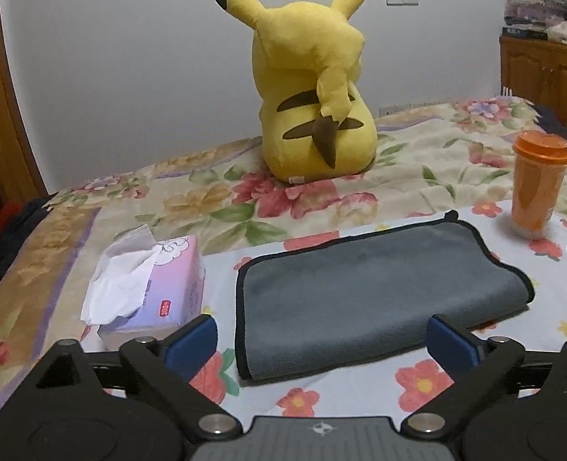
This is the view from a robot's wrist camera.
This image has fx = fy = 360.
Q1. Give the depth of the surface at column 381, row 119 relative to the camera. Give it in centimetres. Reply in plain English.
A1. About 92.8 centimetres from the camera.

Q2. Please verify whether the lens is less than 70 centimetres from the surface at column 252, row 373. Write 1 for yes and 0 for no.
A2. 1

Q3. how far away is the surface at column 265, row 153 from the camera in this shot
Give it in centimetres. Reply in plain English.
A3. Roughly 71.6 centimetres.

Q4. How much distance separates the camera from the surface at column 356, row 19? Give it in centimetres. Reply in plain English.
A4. It's 142.6 centimetres away.

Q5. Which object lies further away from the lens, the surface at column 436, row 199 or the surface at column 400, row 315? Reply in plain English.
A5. The surface at column 436, row 199, it's more distant.

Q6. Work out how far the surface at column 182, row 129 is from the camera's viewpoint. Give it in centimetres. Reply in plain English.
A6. Approximately 160.6 centimetres.

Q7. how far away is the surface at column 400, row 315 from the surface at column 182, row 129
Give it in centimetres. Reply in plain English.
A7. Roughly 153.5 centimetres in a straight line.

